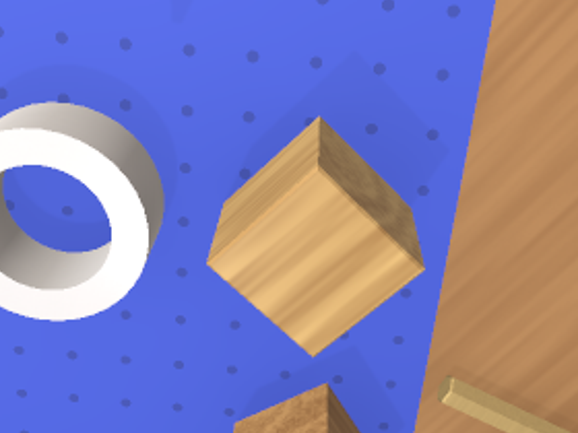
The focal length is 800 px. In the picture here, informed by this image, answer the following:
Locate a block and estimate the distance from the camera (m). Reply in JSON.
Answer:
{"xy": [316, 240], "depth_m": 0.166}

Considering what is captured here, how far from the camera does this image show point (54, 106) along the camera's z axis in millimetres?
188

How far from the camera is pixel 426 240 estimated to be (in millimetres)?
202

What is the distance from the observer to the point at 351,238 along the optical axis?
0.17 metres

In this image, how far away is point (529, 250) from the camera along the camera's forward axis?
0.20 m

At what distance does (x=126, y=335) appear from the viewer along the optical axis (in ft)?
0.72
